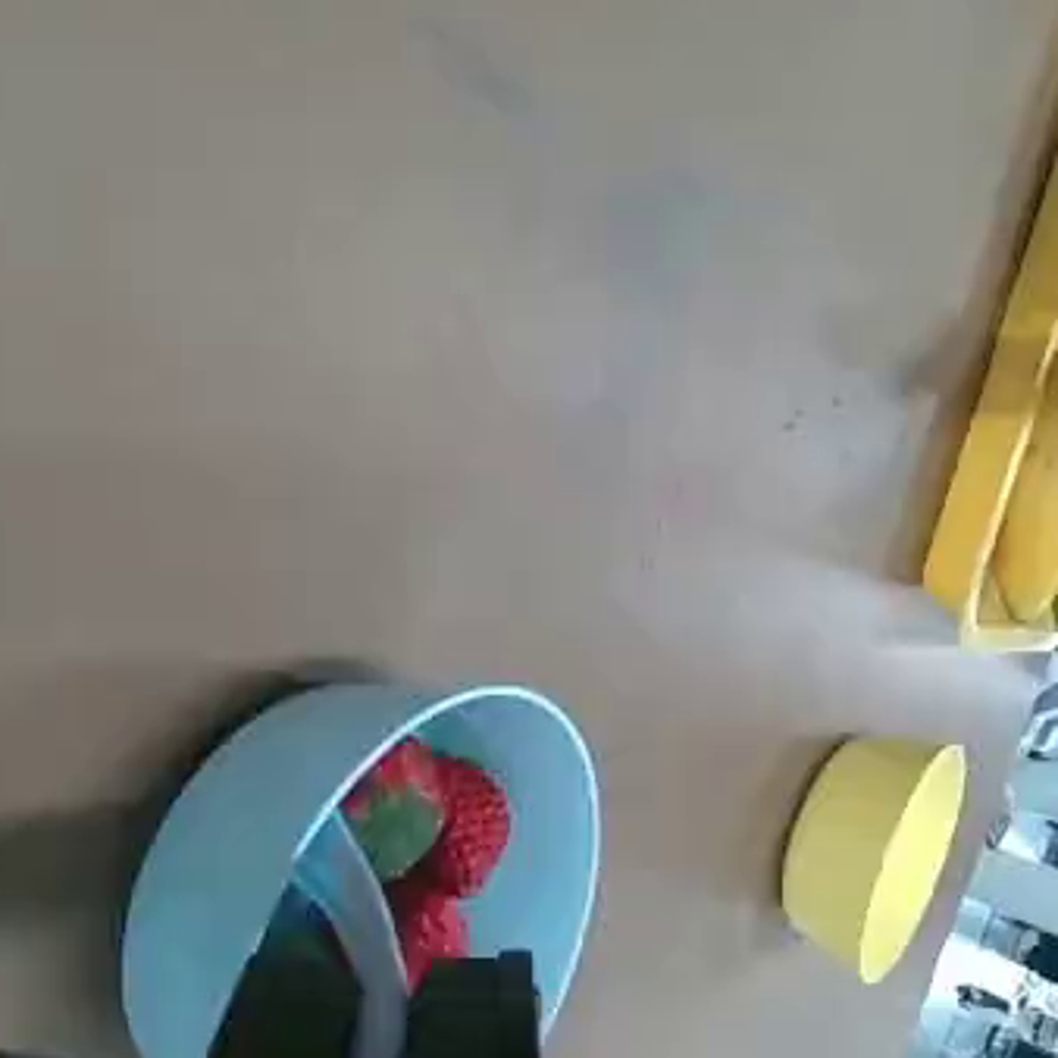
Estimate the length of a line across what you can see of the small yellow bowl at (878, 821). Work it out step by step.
Physical size: about 10.2 cm
Opposite edges: (831, 953), (903, 739)
Size in the image = sqrt((903 - 831)^2 + (953 - 739)^2) = 226 px
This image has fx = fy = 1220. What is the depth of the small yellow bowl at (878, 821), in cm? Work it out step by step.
Distance = focal length * physical size / size in the image = 1220 * 10.2 / 226 = 55.1 cm
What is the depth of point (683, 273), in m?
0.340
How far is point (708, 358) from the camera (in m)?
0.366
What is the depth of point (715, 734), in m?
0.456
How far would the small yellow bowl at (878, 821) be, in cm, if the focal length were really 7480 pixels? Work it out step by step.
Distance = focal length * physical size / size in the image = 7480 * 10.2 / 226 = 337.6 cm
